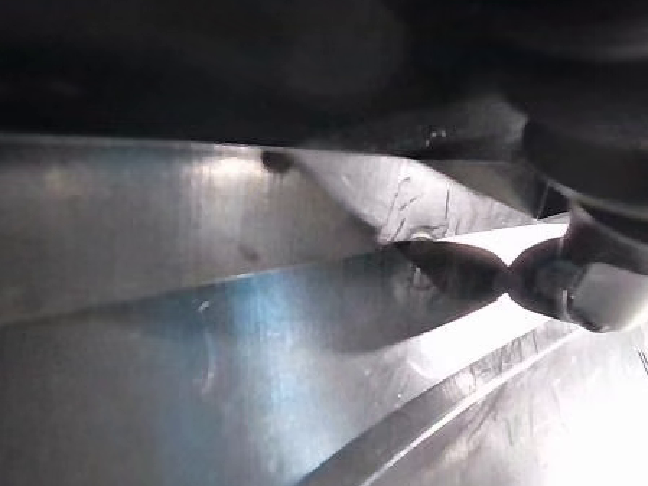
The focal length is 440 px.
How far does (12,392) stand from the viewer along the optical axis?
72 mm

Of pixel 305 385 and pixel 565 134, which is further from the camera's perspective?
pixel 305 385

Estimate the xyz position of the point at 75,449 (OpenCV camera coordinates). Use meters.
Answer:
(-0.039, 0.033, 0.072)

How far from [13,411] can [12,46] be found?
5.4 cm

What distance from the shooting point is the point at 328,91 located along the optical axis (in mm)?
86

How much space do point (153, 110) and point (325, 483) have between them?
0.077m

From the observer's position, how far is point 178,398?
7.4cm

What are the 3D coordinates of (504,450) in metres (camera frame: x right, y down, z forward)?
(0.043, 0.049, 0.095)

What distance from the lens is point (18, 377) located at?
2.79 inches

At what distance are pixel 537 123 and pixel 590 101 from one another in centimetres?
1.0

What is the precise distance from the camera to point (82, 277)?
7.0 cm

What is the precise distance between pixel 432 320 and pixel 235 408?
4.9 centimetres

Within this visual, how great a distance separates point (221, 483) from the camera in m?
0.078

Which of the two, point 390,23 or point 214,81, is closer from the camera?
point 390,23

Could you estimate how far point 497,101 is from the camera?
0.277 ft

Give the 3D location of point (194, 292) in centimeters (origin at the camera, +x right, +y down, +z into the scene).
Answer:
(-2.4, 0.9, 8.3)

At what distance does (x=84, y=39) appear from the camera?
0.069 metres

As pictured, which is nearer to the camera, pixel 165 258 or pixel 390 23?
pixel 390 23

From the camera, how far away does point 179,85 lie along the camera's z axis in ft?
0.273
